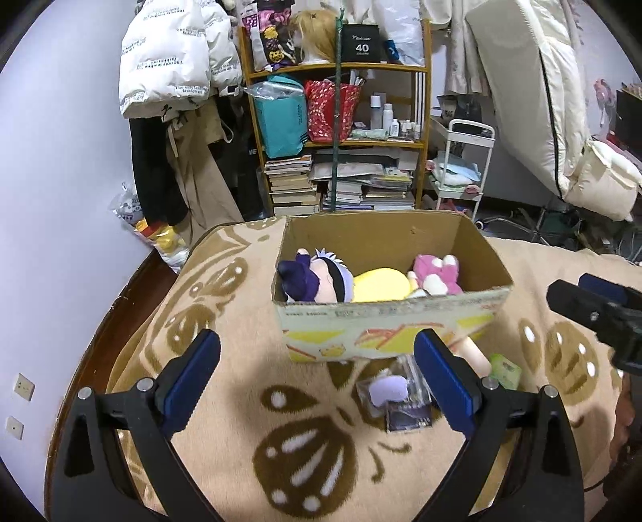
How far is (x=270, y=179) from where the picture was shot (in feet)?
3.259

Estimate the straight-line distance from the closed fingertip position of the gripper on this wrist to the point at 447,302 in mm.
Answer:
134

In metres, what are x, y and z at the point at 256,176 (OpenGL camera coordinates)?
(-0.275, 0.385, -1.043)

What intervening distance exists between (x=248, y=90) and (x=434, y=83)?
853 millimetres

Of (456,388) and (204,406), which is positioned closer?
(456,388)

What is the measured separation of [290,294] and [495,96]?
1.137 meters

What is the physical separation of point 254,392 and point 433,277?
26.4 cm

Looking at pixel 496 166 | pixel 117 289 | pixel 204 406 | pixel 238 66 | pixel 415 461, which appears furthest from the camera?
pixel 496 166

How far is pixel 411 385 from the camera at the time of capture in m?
0.212

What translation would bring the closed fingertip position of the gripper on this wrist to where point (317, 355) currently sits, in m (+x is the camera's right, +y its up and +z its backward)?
(0.001, -0.067, -0.127)

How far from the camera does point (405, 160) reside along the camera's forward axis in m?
0.973

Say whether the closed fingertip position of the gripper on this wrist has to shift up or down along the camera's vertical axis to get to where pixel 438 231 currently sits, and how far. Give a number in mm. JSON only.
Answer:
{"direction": "up", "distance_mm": 77}

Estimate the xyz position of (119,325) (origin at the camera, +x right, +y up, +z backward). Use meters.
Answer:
(-0.906, -0.292, -0.835)

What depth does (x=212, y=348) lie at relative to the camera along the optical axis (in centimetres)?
9.7

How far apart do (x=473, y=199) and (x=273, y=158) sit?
823mm

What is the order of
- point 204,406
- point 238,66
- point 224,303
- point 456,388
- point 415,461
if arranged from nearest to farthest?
point 456,388 → point 415,461 → point 204,406 → point 224,303 → point 238,66

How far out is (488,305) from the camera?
0.672 ft

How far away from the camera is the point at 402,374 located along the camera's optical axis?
0.735ft

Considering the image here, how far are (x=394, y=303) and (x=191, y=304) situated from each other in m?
0.308

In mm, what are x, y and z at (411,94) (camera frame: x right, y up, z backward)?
(439, 780, -905)

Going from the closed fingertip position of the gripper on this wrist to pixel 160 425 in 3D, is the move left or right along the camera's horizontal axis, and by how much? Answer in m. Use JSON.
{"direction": "left", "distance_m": 0.047}

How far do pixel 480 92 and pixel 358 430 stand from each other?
3.991 ft

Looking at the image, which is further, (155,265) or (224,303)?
(155,265)

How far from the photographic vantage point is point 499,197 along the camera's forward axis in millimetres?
1176

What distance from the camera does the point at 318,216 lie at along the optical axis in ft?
1.000

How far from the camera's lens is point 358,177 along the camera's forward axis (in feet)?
3.313

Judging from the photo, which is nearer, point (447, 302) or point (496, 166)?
point (447, 302)
